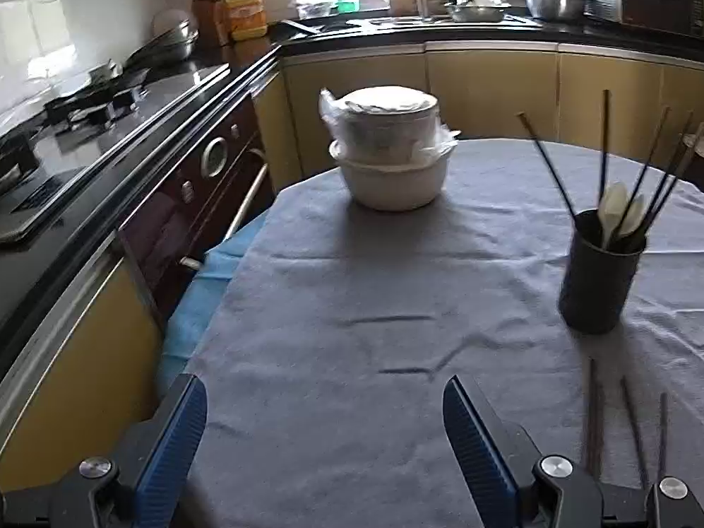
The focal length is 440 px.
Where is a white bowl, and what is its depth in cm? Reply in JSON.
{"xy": [386, 188], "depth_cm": 57.8}
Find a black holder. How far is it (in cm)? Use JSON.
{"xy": [598, 277], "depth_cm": 34.2}
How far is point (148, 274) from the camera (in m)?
0.486
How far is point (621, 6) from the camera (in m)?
1.030
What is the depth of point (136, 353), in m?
0.450
